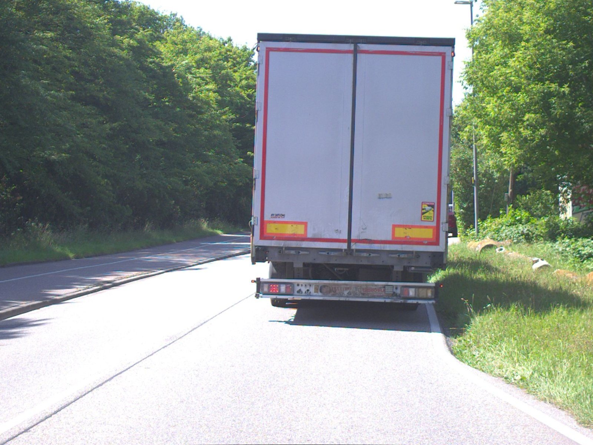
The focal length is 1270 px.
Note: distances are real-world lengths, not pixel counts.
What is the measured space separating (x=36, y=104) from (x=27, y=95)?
0.56 metres

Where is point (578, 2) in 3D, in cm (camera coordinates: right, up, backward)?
(749, 580, -3372)

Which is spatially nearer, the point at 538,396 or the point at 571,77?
the point at 538,396

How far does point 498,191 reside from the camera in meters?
50.7

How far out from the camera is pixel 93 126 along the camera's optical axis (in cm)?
5124

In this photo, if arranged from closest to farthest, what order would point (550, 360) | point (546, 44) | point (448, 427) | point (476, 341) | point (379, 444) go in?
point (379, 444), point (448, 427), point (550, 360), point (476, 341), point (546, 44)

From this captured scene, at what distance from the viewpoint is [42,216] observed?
49.8 metres

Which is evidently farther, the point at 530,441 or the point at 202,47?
the point at 202,47

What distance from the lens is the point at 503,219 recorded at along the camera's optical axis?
42303mm

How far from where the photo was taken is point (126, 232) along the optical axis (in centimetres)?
5088

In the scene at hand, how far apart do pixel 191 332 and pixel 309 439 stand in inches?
279

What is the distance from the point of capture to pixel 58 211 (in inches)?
1998

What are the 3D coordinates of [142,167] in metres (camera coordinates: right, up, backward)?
(-6.95, 2.44, -57.18)

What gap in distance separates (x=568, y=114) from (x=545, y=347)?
2184 centimetres

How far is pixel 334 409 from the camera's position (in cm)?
964

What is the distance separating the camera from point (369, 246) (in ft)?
52.4

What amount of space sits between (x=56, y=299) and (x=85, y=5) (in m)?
29.4

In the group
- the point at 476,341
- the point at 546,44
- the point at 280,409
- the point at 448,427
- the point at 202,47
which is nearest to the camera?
the point at 448,427

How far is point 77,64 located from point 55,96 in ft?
19.2

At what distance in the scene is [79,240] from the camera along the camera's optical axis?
44063 mm

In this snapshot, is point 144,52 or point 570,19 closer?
point 570,19

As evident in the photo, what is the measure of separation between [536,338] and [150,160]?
5020cm

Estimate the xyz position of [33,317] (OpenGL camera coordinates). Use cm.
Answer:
(-401, -144, -1936)
